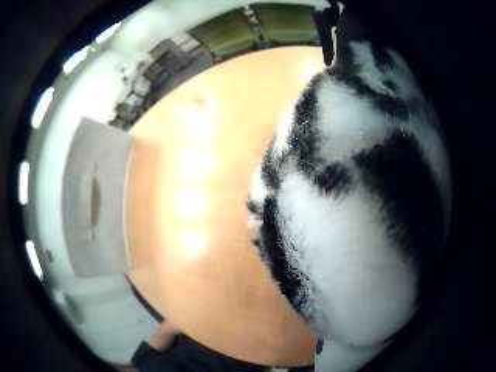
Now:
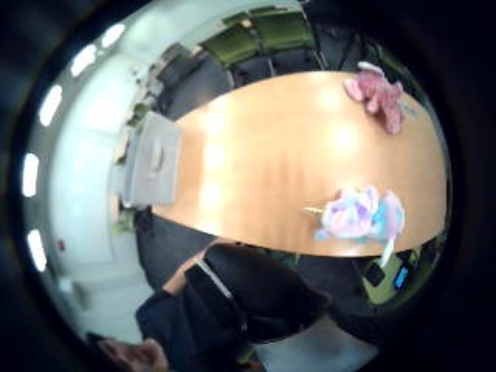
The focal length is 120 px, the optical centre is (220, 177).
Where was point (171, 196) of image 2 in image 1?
[126, 260]
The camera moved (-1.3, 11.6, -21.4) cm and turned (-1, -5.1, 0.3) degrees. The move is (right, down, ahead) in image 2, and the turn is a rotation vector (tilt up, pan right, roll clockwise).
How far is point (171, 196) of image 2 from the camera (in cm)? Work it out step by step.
Same point in image 1: (126, 260)
Lens distortion: too large to triangulate
Estimated depth: about 41.4 cm
